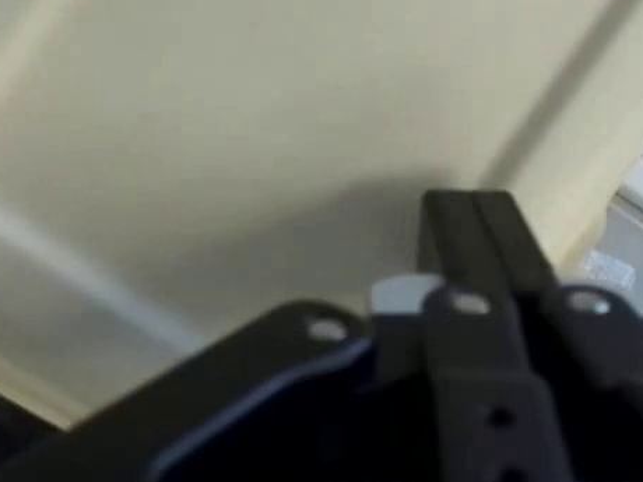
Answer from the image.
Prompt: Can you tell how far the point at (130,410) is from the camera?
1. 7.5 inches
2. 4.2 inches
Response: 2.

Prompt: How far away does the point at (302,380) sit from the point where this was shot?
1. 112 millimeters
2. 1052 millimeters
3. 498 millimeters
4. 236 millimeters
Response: 1.

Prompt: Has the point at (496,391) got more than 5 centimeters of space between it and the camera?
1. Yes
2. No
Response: 1.

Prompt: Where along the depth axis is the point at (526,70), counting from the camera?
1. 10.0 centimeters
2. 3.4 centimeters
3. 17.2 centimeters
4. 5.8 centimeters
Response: 3.

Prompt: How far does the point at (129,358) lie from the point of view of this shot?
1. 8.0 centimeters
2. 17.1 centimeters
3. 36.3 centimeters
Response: 2.

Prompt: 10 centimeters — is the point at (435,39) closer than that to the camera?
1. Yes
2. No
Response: 2.

